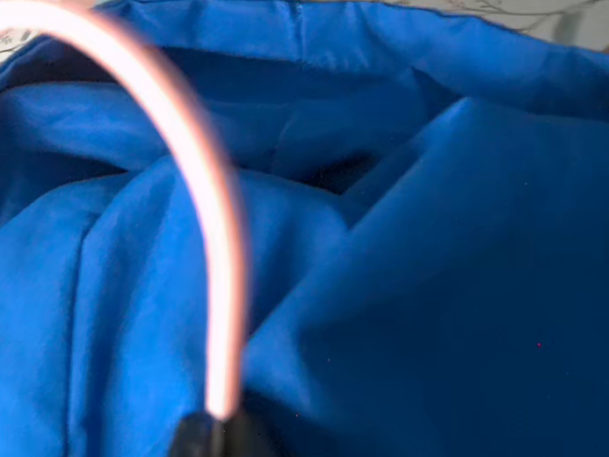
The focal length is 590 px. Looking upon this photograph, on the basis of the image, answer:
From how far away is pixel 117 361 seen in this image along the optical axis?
120 mm

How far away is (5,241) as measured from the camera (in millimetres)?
131

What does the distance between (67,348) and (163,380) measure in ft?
0.07

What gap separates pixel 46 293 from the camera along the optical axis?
123 mm

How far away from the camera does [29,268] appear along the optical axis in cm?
12.6

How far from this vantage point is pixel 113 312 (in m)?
0.12

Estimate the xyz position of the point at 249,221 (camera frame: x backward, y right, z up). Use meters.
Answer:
(-0.119, -0.012, 0.002)

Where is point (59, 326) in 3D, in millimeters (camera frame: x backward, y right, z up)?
(-120, -50, -18)

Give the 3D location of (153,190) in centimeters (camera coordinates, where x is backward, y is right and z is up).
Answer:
(-12.4, -3.3, 0.8)

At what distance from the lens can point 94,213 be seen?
5.00 inches

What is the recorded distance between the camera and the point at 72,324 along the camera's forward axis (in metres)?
0.12

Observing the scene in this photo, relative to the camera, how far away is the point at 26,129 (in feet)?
0.46

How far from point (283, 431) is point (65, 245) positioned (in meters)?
0.06

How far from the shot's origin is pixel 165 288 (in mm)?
119
